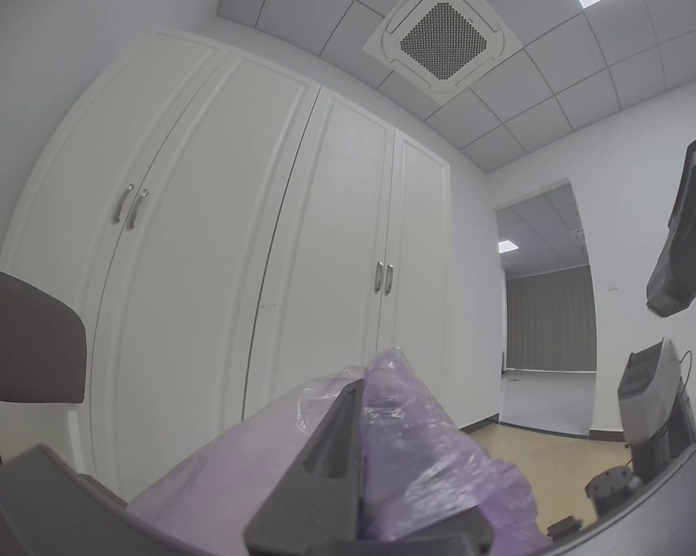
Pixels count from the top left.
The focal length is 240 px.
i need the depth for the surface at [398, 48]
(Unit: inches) 53 inches
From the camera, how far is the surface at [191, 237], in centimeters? 55 centimeters
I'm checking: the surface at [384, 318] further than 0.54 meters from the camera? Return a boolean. true
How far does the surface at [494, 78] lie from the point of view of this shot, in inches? 55 inches
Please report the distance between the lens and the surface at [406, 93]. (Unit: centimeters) 180 centimeters
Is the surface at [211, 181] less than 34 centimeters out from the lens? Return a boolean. false
